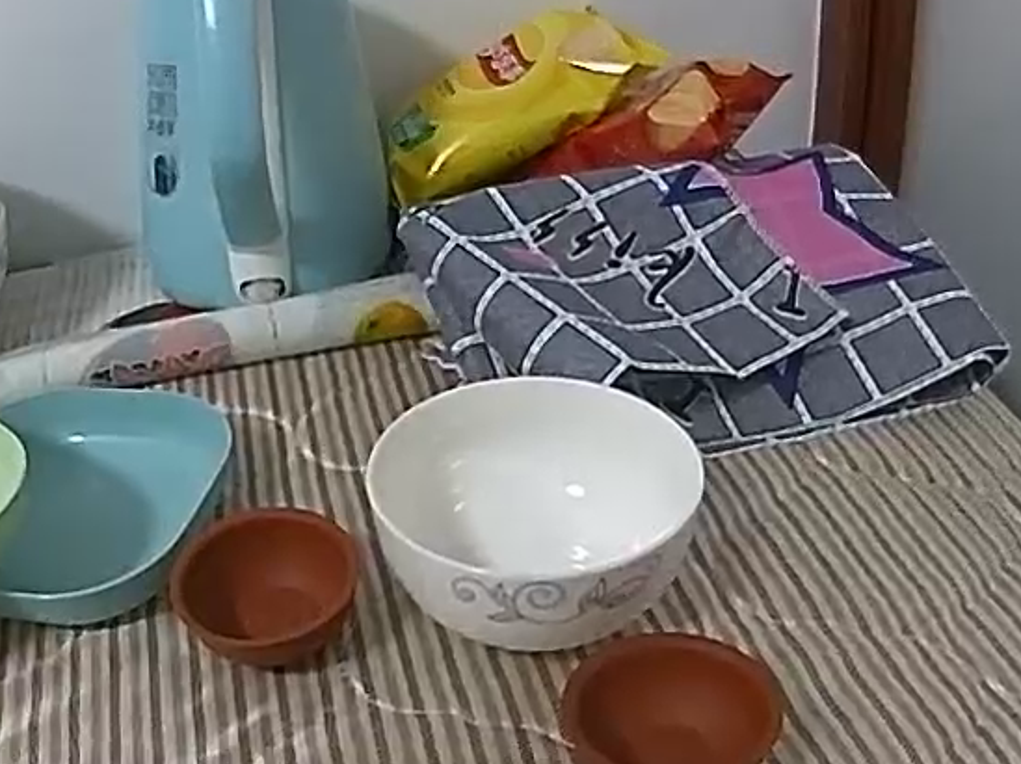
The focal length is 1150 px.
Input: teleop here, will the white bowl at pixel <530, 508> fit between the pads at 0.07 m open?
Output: No
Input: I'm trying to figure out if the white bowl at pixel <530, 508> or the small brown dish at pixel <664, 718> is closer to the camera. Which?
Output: small brown dish
